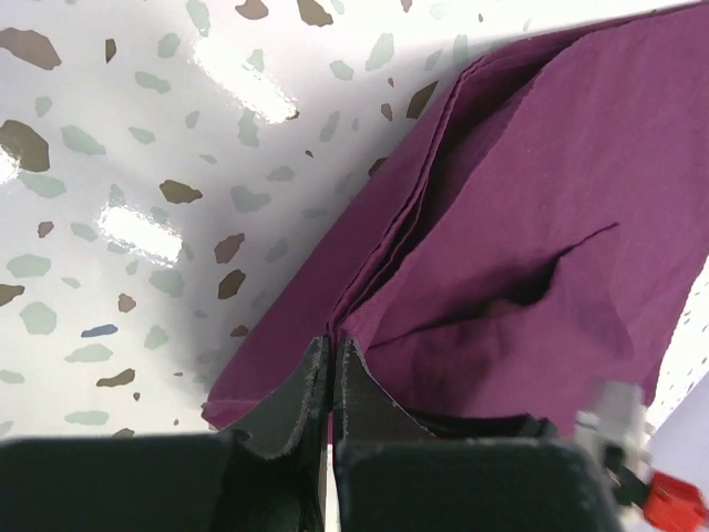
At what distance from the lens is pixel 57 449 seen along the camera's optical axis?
0.033 metres

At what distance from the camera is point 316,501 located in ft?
0.215

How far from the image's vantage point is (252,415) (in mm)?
83

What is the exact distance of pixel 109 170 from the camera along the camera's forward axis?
191 millimetres

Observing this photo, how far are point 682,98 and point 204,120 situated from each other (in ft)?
1.310

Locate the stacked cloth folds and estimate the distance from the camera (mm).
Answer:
[532, 201], 336 mm

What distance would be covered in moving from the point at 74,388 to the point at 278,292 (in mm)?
119

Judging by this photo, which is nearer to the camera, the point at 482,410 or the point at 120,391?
the point at 120,391

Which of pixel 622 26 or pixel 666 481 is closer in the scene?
pixel 666 481

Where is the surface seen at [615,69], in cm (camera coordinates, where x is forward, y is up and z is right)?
(31.5, 14.8, 18.7)

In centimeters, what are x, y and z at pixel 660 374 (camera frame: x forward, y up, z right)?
(68.6, -16.8, 48.1)

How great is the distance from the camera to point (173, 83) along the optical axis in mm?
188

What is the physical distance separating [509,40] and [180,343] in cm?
26.6

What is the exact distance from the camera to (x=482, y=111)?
27.4cm

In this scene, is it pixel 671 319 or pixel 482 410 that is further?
pixel 671 319

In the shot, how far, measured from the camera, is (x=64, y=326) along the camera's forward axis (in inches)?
8.32

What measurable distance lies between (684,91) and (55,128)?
45.6 centimetres

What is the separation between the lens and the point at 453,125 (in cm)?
26.8
